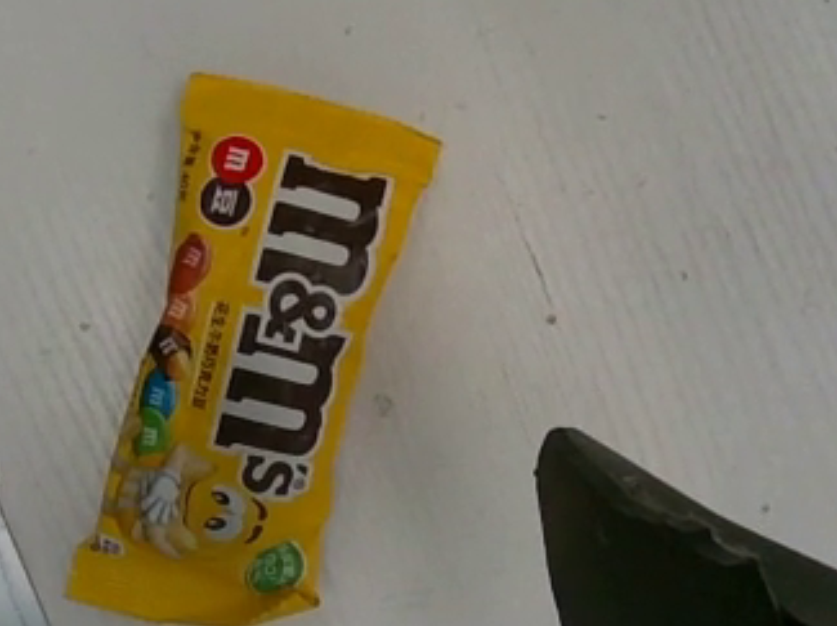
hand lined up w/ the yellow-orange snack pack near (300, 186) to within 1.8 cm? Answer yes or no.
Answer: No
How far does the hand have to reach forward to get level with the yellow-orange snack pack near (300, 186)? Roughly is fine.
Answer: 10 cm
